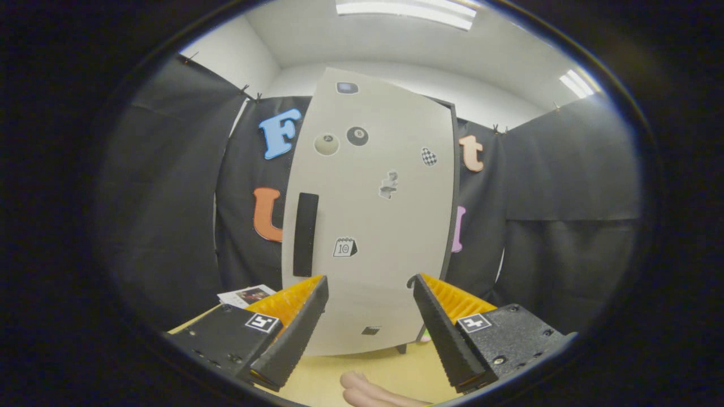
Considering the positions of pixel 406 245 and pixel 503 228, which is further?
pixel 503 228

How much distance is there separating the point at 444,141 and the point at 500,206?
89.3 cm

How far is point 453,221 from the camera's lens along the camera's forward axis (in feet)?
1.311

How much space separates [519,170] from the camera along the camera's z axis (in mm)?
856

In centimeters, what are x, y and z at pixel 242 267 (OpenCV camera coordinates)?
(-70.8, 36.7, 82.6)

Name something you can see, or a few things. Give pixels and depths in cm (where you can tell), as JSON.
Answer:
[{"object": "pale grey shoe cabinet", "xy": [373, 226]}, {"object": "light wooden table", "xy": [390, 373]}, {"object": "printed card", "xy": [246, 295], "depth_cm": 53.8}, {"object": "long dark vertical handle", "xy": [305, 235]}]

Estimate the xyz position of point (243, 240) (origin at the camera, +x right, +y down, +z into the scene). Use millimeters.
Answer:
(-671, 183, 828)

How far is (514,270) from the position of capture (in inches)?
31.91

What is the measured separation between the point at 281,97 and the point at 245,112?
0.883 feet

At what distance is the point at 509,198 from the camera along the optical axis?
3.081ft

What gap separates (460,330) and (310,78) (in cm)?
224.6

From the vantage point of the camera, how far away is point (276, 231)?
84.5 centimetres

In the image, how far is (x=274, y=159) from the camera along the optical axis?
0.869 meters

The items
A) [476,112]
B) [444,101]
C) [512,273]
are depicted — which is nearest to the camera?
[444,101]

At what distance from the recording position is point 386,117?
0.327 metres

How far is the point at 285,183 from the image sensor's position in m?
0.867

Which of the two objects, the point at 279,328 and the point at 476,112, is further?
the point at 476,112

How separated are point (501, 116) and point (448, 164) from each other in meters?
1.789
